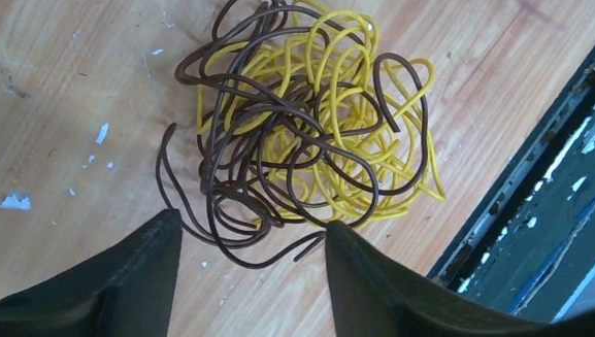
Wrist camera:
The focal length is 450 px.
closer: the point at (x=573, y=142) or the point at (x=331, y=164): The point at (x=331, y=164)
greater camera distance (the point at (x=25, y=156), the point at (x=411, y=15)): The point at (x=411, y=15)
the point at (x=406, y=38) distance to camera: 8.5 in
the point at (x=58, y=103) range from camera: 6.1 in
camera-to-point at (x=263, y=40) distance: 6.5 in
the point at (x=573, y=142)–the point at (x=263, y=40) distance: 9.6 in
